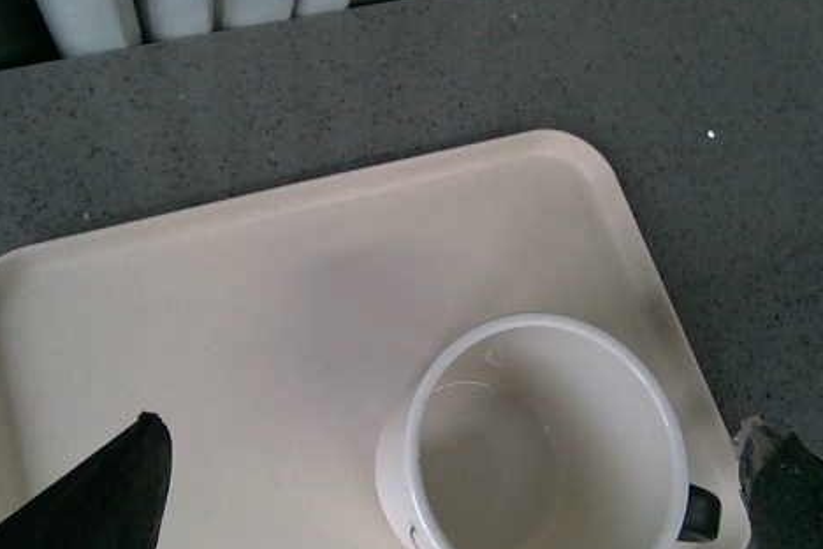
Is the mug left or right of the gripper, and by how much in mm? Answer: 56 to the right
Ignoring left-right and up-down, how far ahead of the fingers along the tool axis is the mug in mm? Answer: 150
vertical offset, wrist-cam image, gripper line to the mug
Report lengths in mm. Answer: 147 down
